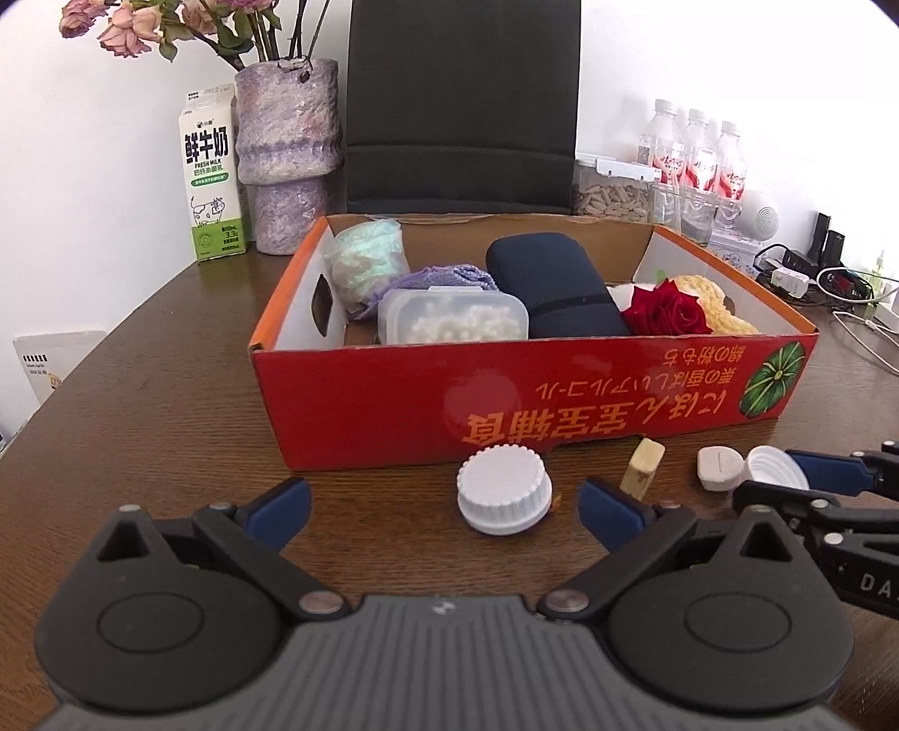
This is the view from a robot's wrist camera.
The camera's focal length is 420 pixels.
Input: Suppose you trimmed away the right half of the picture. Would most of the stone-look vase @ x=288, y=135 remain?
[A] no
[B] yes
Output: [B]
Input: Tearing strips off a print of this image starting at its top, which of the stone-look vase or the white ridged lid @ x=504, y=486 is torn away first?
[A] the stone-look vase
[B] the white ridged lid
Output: [A]
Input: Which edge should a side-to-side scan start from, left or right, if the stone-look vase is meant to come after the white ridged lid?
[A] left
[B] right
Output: [B]
